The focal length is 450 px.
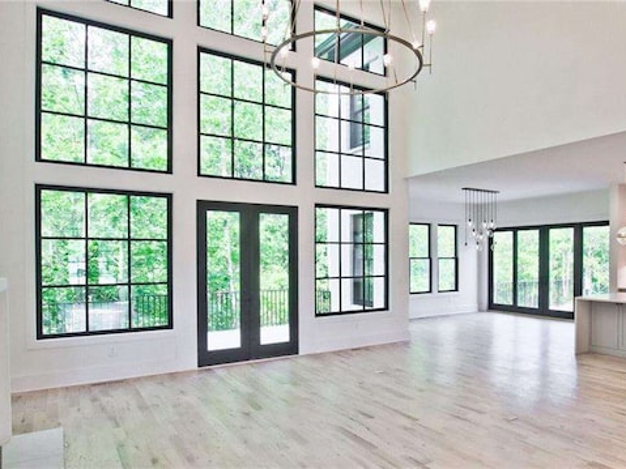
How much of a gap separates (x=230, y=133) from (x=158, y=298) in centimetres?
243

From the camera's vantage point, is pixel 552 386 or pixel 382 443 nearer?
pixel 382 443

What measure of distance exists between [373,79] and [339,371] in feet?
15.9

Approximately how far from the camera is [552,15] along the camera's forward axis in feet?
17.3

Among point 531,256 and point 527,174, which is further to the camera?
point 531,256

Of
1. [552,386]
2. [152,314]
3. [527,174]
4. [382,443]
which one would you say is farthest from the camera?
[527,174]

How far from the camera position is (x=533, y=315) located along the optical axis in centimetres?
1050

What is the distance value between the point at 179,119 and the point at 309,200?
2.13 meters

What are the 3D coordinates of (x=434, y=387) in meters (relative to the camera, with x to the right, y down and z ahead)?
(1.37, 1.72, 5.03)

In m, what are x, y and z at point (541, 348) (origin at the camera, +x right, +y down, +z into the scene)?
(3.64, 1.81, 6.95)

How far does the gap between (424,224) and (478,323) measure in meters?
2.63

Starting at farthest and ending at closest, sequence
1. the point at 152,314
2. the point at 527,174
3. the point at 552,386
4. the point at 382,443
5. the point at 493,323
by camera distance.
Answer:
the point at 493,323
the point at 527,174
the point at 152,314
the point at 552,386
the point at 382,443

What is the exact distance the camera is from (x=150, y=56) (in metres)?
6.06

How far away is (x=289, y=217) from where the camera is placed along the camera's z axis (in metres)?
6.88

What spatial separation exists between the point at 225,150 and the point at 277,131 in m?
0.88

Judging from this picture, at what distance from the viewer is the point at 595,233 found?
9412 millimetres

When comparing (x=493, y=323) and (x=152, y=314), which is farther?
(x=493, y=323)

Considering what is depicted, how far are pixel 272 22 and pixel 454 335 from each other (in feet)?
20.2

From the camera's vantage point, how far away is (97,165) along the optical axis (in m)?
5.65

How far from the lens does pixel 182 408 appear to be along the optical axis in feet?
15.1

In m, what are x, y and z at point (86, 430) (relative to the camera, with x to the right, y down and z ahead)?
(-1.93, 1.69, 4.10)

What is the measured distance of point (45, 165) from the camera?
538 cm

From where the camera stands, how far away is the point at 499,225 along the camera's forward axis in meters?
11.3
